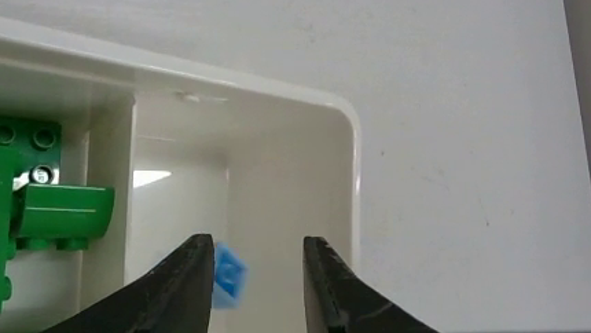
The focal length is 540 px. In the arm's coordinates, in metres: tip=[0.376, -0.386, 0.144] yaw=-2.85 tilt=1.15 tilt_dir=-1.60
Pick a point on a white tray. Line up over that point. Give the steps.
White tray: at (345, 147)
Spot straight below the gripper: (117, 260)
Gap right in the picture ≈ 0.067 m
Gap up in the picture ≈ 0.045 m
Picture right, in the arm's axes = (cos(yaw), sin(yaw)) = (cos(-2.85), sin(-2.85)) = (-0.958, -0.287)
Picture up, in the arm's axes = (-sin(yaw), cos(yaw)) = (0.287, -0.958)
Move = gap right · picture right + gap up · picture up = 0.067 · (-0.958, -0.287) + 0.045 · (0.287, -0.958) = (-0.051, -0.062) m
Goal = tip + move = (0.376, -0.386) + (-0.051, -0.062) = (0.325, -0.448) m
Distance to move = √((-0.051)² + (-0.062)²) = 0.080 m
Lined up before the move (within 0.02 m)? 0.080 ≥ 0.02, so no
